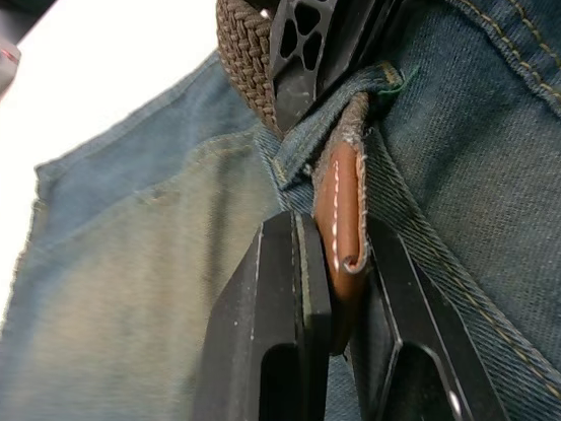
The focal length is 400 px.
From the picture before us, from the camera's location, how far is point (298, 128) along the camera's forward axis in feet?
0.399

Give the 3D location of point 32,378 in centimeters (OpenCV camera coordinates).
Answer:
(-10.9, 7.4, 17.4)

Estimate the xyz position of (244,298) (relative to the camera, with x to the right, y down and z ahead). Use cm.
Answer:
(-0.6, 1.4, 6.4)

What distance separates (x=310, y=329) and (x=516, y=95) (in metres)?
0.081

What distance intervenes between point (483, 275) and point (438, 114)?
0.041m

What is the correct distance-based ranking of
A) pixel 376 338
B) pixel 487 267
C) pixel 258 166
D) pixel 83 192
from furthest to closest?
pixel 83 192
pixel 258 166
pixel 487 267
pixel 376 338

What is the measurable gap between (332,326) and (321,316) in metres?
0.010

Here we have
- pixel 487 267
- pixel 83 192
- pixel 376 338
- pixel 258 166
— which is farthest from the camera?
pixel 83 192

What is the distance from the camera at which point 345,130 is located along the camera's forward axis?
0.094m

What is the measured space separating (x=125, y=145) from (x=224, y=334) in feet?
0.605

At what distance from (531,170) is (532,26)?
0.035m

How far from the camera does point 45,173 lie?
0.267m

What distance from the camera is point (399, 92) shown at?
0.357 feet

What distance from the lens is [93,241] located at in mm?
195

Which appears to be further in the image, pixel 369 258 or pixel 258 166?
pixel 258 166

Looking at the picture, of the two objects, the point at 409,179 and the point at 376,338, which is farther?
the point at 409,179

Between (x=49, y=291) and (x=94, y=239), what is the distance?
3.7 centimetres

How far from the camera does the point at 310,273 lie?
2.63 inches

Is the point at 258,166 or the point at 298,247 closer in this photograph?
the point at 298,247

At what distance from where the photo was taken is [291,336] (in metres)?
0.057

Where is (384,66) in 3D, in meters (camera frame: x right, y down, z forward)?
(0.029, -0.040, 0.110)

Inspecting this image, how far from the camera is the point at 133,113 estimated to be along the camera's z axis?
23.0cm

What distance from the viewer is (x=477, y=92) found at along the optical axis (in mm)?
99
